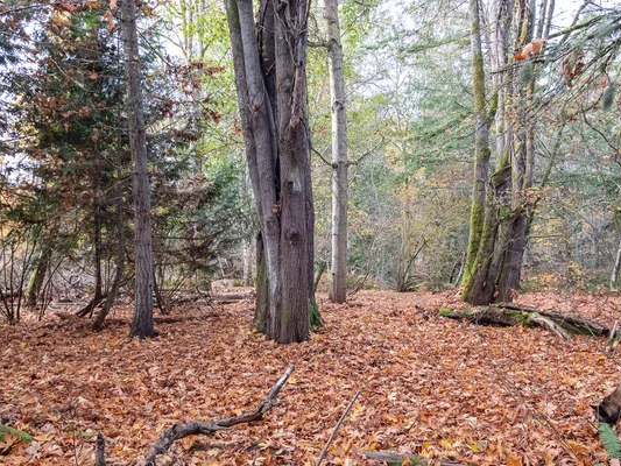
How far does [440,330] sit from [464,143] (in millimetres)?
10125

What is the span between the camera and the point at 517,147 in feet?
28.0

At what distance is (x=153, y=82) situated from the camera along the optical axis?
8.48 meters

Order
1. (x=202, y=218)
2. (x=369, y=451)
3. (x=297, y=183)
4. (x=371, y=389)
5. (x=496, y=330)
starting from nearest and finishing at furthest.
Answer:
(x=369, y=451), (x=371, y=389), (x=297, y=183), (x=496, y=330), (x=202, y=218)

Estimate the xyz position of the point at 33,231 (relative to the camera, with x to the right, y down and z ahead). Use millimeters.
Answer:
(-5429, -34, 8175)

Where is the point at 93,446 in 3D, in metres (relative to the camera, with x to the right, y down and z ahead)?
(-1.66, 1.64, 3.21)

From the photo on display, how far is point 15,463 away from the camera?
2.80 meters

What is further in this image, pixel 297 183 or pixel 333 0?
pixel 333 0

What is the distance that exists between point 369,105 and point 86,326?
40.2ft

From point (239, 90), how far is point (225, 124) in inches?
412

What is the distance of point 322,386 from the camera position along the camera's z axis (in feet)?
15.3

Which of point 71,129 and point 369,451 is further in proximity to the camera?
point 71,129

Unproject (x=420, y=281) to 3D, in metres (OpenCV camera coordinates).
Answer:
(4.31, 1.90, 16.68)

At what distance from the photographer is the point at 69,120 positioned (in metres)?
7.42

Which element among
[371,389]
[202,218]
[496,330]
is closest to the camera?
[371,389]

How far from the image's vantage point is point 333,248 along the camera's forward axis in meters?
10.0

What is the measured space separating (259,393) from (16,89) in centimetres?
631

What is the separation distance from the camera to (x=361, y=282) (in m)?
14.7

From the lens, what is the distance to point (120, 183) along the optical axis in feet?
24.5

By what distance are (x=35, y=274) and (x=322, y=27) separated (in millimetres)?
12021

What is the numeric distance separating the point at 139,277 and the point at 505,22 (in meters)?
8.41

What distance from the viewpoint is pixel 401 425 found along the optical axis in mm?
3600

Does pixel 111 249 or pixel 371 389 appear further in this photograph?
pixel 111 249
